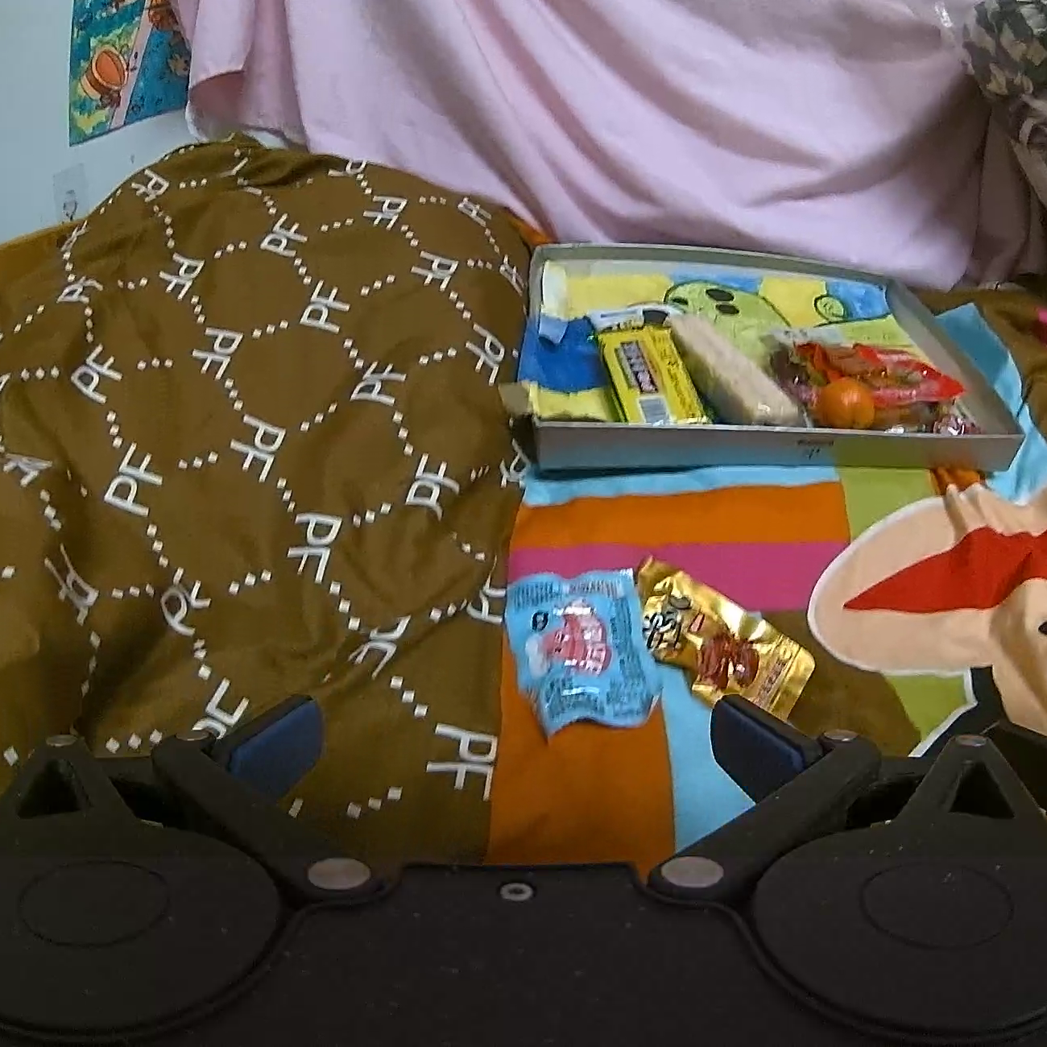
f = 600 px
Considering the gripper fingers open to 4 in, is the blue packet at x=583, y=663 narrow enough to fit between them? Yes
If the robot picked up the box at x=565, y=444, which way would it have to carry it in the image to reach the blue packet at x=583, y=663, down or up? down
